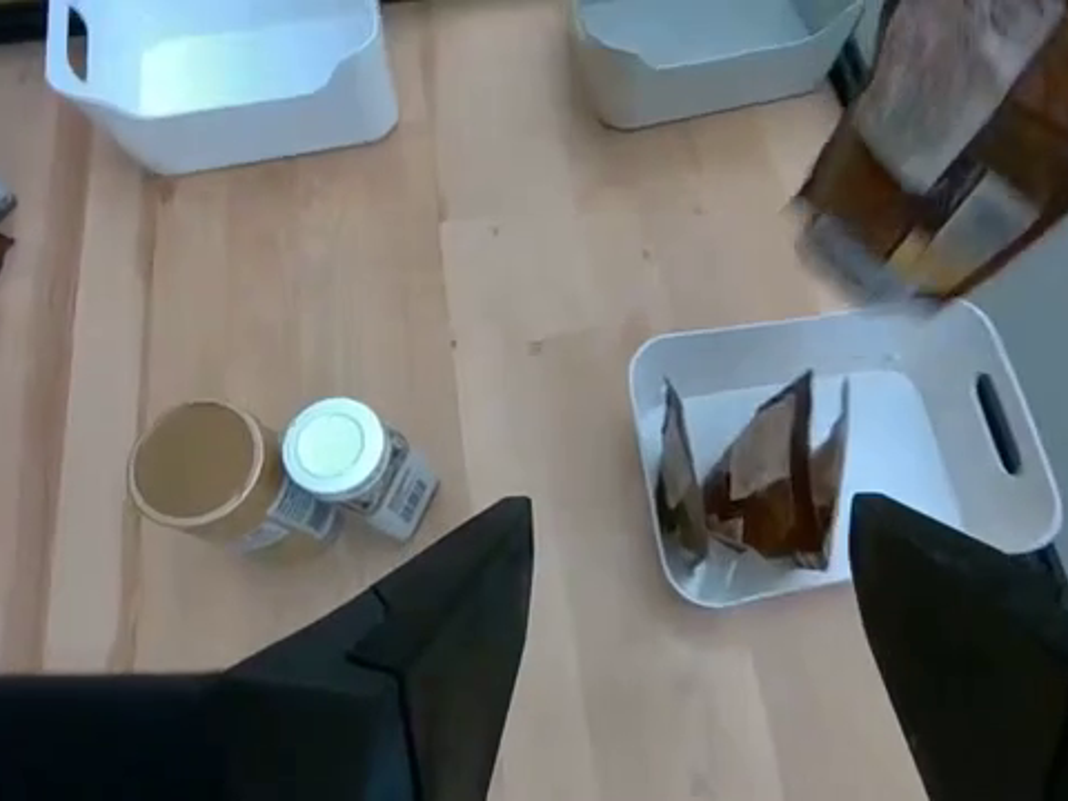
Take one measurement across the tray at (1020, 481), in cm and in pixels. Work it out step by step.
Physical span: about 20.2 cm
Edge pixels: (643, 480), (1028, 409)
Span in pixels = sqrt((1028 - 643)^2 + (480 - 409)^2) = 391 px
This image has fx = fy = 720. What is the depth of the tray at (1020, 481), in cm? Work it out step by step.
Distance = focal length * physical span / span in pixels = 720 * 20.2 / 391 = 37.2 cm
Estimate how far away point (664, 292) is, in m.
0.472
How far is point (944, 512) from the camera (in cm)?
41.9
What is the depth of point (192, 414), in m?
0.318
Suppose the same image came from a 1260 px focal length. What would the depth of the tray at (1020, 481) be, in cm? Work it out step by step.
Distance = focal length * physical span / span in pixels = 1260 * 20.2 / 391 = 65.1 cm
